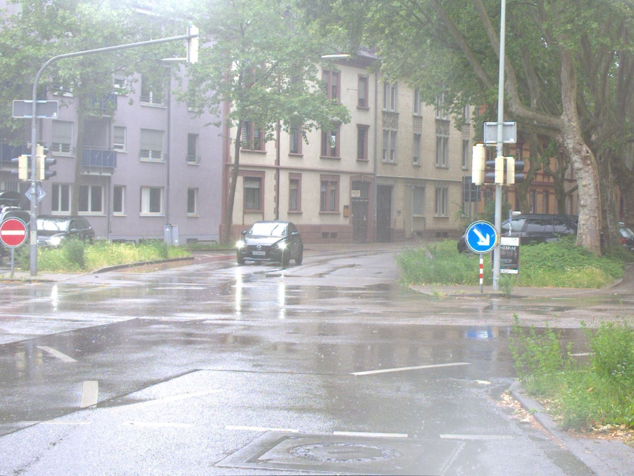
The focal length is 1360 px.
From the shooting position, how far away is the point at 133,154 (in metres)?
65.8

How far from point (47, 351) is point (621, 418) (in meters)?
22.0

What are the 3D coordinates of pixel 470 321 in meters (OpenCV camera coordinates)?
(3.13, 1.69, 27.69)

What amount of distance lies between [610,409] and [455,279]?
74.4 ft

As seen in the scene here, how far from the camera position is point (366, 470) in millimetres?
7957

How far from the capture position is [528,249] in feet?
105

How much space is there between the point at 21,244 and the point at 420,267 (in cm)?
942

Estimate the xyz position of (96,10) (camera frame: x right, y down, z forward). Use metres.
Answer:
(-8.23, -8.42, 50.74)

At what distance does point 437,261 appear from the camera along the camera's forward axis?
33072 millimetres

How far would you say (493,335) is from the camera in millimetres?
27634

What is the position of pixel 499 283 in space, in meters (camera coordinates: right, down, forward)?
(4.30, 1.07, 31.97)

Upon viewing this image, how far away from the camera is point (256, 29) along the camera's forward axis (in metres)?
66.0

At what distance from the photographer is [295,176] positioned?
77932mm

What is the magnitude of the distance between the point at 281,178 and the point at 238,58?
1392cm

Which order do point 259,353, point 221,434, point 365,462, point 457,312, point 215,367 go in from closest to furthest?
point 365,462, point 221,434, point 215,367, point 259,353, point 457,312

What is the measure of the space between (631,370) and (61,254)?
26.7m

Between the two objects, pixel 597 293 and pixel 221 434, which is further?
pixel 597 293

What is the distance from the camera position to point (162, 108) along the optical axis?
67.7 metres

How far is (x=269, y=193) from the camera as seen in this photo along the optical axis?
250 feet

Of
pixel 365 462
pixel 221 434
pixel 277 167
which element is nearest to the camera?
pixel 365 462

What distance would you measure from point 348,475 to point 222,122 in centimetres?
6464

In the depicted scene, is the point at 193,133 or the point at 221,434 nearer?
the point at 221,434
